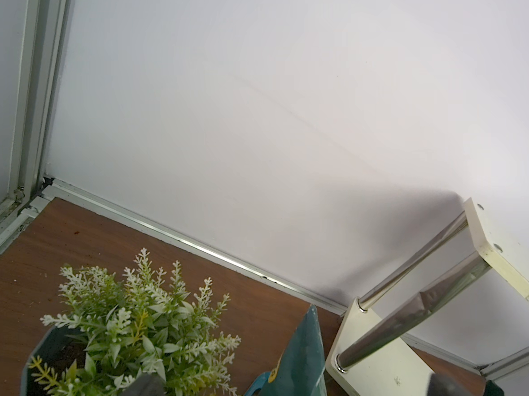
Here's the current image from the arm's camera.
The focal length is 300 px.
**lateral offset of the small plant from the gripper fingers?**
Approximately 0.108 metres left.

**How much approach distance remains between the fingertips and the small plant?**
0.099 metres from the fingertips.

